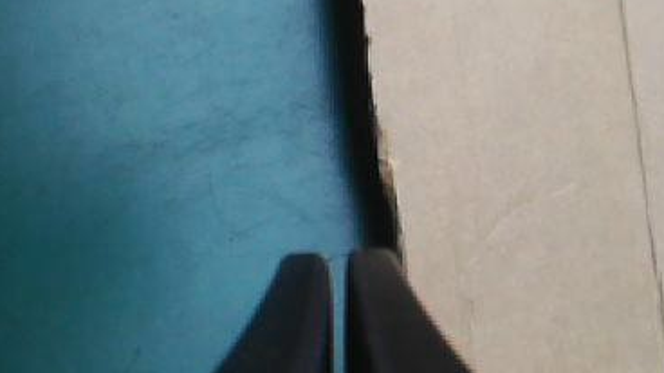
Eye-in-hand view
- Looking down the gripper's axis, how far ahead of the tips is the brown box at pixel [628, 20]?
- 17.8 cm
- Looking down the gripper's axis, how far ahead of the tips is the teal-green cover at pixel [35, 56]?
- 11.5 cm
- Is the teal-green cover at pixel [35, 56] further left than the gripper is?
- yes
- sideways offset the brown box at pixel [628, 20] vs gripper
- 9.7 cm right
